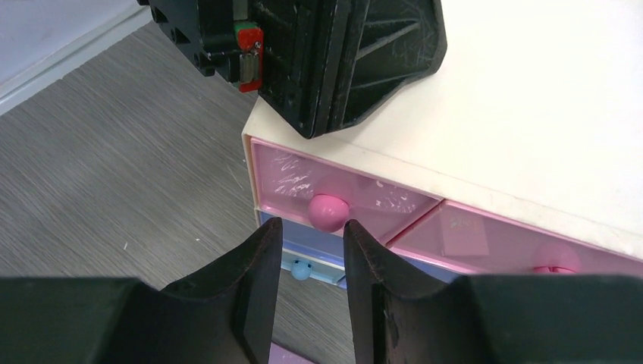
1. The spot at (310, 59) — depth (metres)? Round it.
Roughly 0.08 metres
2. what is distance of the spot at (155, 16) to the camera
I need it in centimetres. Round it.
Roughly 12 centimetres
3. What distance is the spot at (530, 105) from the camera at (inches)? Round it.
Roughly 6 inches
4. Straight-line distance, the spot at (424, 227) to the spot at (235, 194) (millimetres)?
Roughly 254 millimetres
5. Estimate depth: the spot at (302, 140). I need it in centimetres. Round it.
Roughly 12 centimetres
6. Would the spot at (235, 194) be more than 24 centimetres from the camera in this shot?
Yes
